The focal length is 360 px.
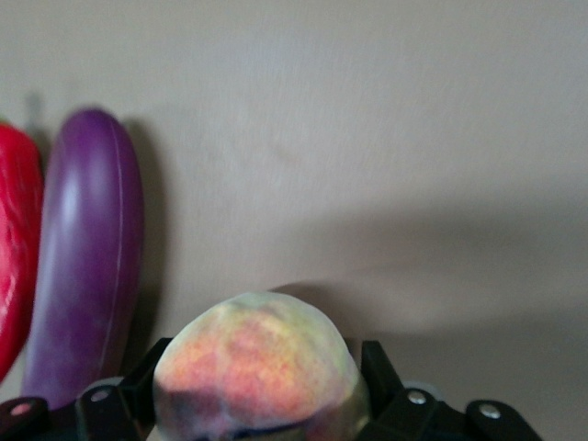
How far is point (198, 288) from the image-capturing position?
17.5 centimetres

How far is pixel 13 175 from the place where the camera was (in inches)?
6.54

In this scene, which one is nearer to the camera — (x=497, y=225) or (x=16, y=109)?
(x=497, y=225)

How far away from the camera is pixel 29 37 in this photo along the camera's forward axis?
18.1cm

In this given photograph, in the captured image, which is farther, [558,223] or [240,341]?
[558,223]

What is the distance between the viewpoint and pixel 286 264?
6.47 inches

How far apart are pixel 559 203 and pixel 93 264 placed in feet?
0.624

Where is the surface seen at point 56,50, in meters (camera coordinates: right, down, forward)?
(-0.122, -0.087, 0.179)

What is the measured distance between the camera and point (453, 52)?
0.466ft

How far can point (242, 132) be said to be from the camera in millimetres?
163

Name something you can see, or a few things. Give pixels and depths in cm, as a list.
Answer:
- red chili (15, 257): 17.2 cm
- purple eggplant (88, 266): 14.7 cm

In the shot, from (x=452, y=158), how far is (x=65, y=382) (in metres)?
0.189

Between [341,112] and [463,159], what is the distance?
54mm

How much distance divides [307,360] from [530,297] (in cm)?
10.0

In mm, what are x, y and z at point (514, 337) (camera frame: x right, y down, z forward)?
(91, 48, 147)

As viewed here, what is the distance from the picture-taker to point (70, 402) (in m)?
0.153

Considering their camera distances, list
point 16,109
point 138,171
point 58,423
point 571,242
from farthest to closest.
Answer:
point 16,109 → point 138,171 → point 571,242 → point 58,423

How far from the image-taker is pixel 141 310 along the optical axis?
0.182 metres
